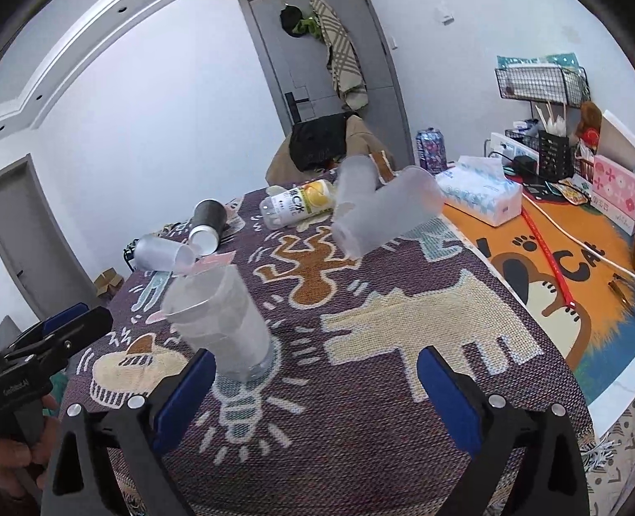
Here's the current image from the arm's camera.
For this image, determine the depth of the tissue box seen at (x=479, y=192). It's 31.9 cm away.
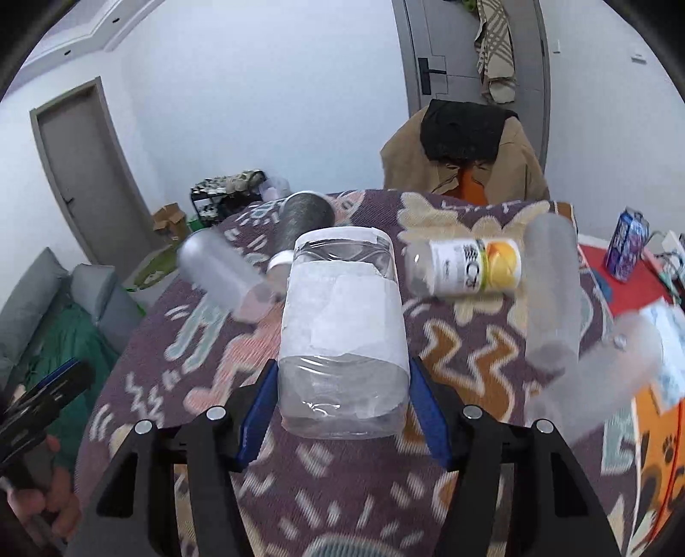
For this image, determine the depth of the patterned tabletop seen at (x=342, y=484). It's 17.0 cm away.
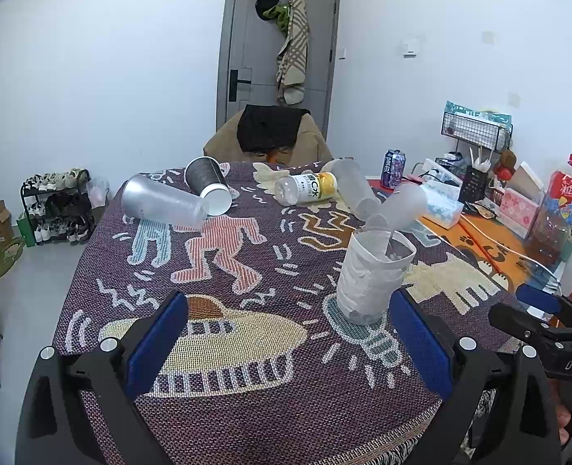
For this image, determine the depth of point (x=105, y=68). It's 113.4 cm away.
